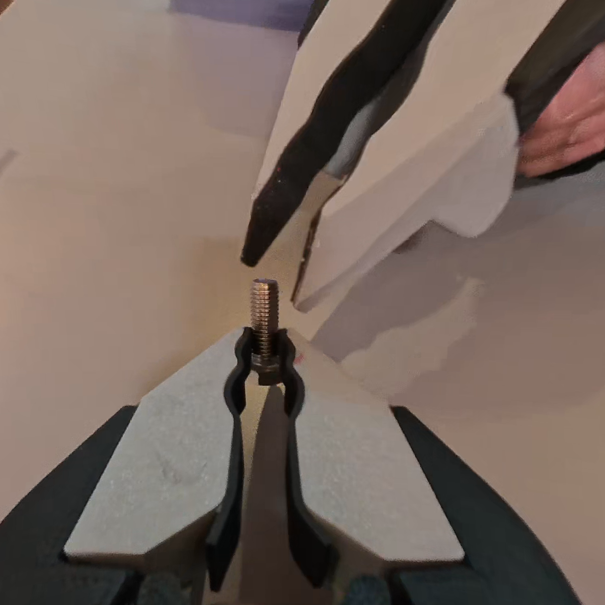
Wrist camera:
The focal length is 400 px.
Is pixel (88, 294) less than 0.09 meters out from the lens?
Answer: No.
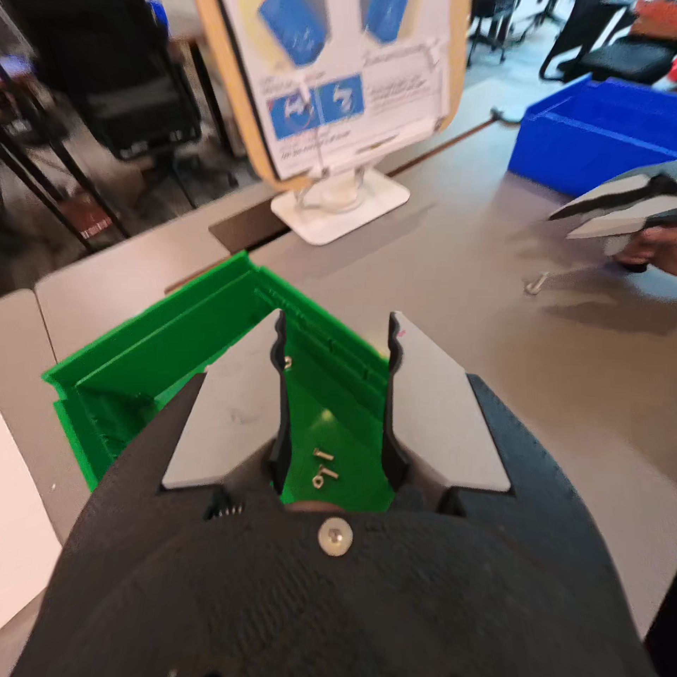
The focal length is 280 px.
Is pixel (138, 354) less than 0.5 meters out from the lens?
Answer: Yes.
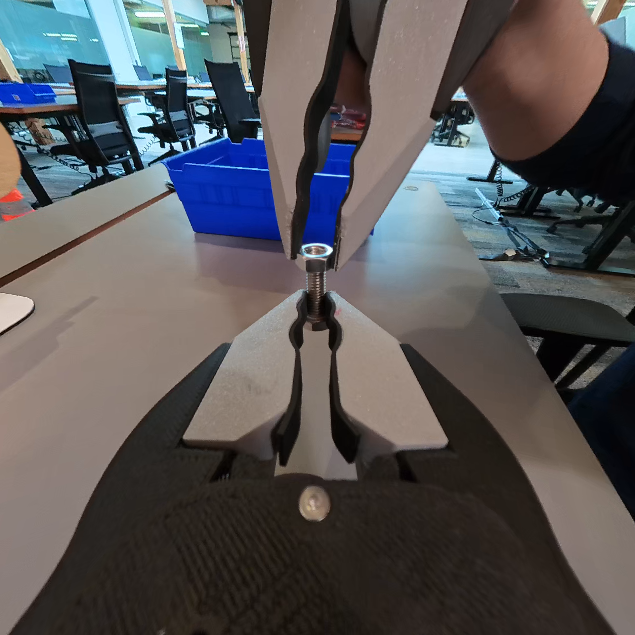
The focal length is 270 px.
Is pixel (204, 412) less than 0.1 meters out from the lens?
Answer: Yes.
